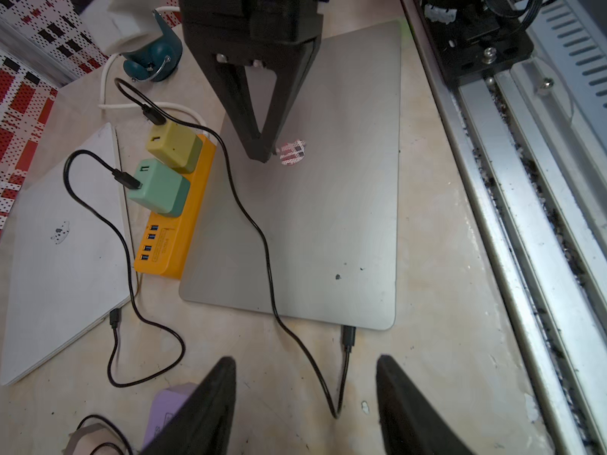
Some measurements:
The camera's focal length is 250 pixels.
Is pixel (407, 429) less than 6 inches from the camera?
=> yes
Looking at this photo, what's the depth of the green adapter @ (159, 189)? Tell me briefly.
=> 9.7 inches, roughly.
How much distance separates the camera from the orange power strip @ (176, 243)? Tell me briefly.
=> 10.4 inches from the camera.
Tell me: the yellow-green adapter @ (172, 147) or pixel (511, 200), which is nearer the camera? Tell me briefly.
=> Pixel (511, 200), by the look of it.
Which is nearest the camera out of the grey laptop @ (330, 220) and pixel (353, 46)? Tell me briefly.
=> Should be the grey laptop @ (330, 220).
